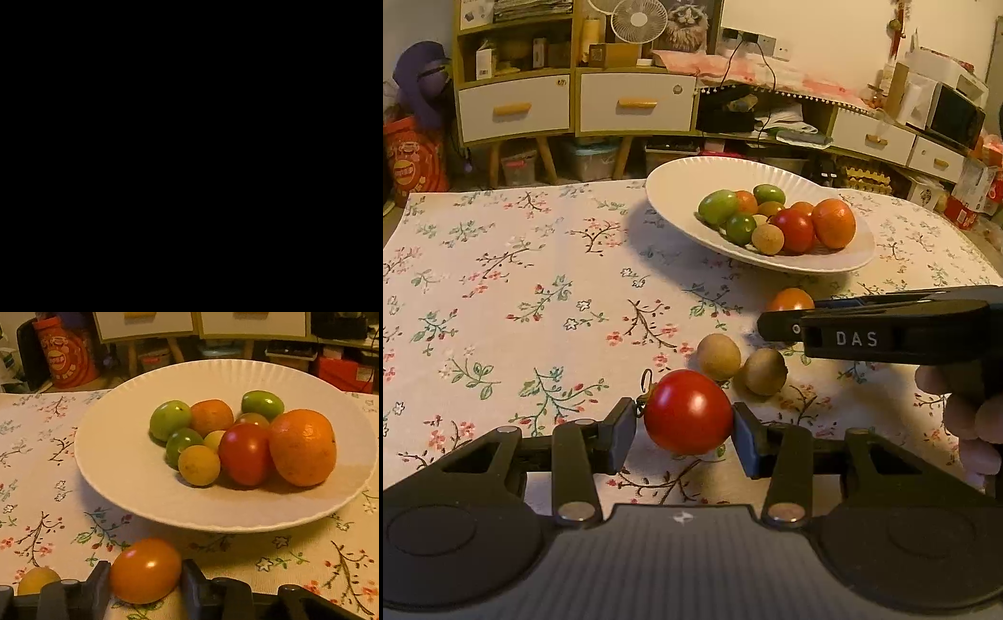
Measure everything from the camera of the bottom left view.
(1) Please report how much more distance separates the camera from the white plate at pixel <106, 479> than from the orange tomato at pixel <145, 575>. Measure in centimeters.
Solution: 4.2
(2) Which is farther from the spot the photo was taken from, pixel <242, 510> or pixel <30, 452>?
Solution: pixel <30, 452>
(3) camera to pixel <8, 318> distance pls
Measure in centimeters.
Solution: 135.7
(4) How much distance separates the camera from pixel <151, 614> (centimeters)?
Solution: 14.2
